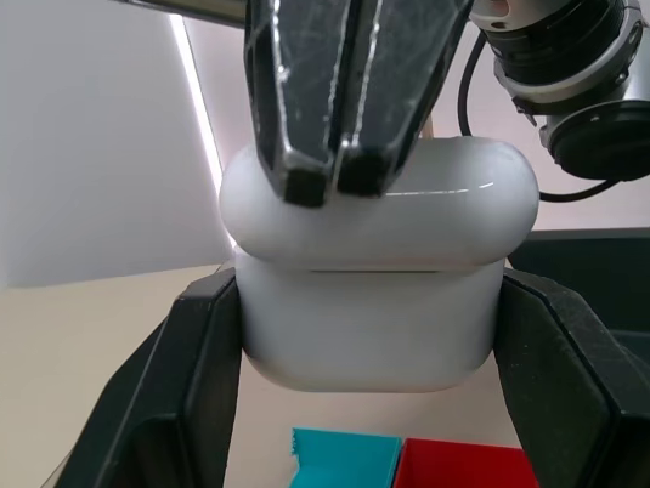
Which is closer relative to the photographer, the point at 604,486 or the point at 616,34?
the point at 604,486

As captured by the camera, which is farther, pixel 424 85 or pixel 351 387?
pixel 351 387

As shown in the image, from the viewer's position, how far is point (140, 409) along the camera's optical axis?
5.9 cm

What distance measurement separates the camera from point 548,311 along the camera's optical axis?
7.4 centimetres

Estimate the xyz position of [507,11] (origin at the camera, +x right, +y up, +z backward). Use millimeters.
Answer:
(81, 103, -215)

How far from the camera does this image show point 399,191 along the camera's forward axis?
70mm

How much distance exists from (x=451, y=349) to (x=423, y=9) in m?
0.056

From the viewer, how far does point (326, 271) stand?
0.081 metres

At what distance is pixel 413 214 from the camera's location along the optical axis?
71 mm

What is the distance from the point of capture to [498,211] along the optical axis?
0.070 m

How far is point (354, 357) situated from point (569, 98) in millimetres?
220

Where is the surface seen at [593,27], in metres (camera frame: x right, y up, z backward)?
(0.122, 0.099, -0.220)

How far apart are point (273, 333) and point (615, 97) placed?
0.238 m

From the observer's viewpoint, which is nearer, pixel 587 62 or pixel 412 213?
pixel 412 213

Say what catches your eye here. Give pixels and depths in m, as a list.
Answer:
- white case [367,317]: 0.085 m

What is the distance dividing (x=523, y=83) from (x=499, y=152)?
0.661ft

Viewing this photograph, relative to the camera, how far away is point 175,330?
0.071 meters

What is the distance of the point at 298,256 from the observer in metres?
0.075
